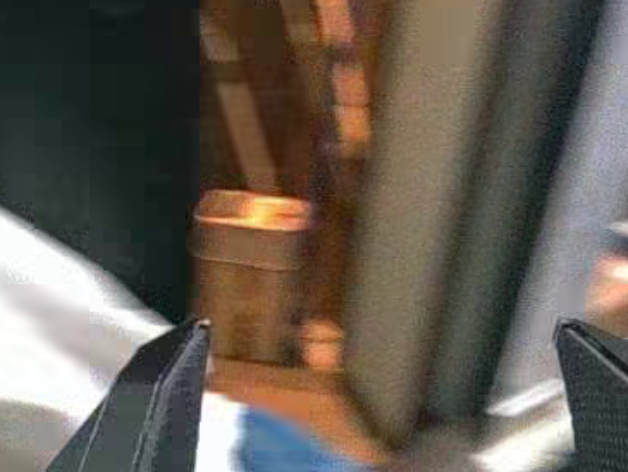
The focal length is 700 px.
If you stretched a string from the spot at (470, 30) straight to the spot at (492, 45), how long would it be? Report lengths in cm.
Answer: 4.4 centimeters
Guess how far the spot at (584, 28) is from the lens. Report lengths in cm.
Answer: 91.2 centimeters
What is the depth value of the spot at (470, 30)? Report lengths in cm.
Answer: 91.1 centimeters
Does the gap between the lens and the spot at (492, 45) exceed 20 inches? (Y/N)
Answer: Y
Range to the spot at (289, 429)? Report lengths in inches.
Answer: 14.1 inches
